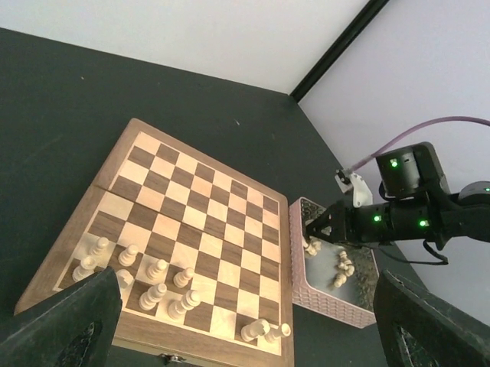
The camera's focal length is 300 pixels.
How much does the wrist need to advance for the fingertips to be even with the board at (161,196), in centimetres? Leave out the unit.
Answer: 26.3
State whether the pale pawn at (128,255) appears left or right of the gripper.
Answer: left
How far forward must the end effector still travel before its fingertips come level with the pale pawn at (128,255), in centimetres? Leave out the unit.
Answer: 16.4
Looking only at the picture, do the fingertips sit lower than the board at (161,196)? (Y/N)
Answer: Y
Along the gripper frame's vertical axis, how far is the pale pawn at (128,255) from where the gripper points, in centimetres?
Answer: 12.0 down
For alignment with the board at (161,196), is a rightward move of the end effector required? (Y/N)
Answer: N
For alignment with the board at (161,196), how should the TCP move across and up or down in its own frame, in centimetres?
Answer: 11.2 left and 10.5 down
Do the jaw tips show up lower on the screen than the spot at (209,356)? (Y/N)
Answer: N
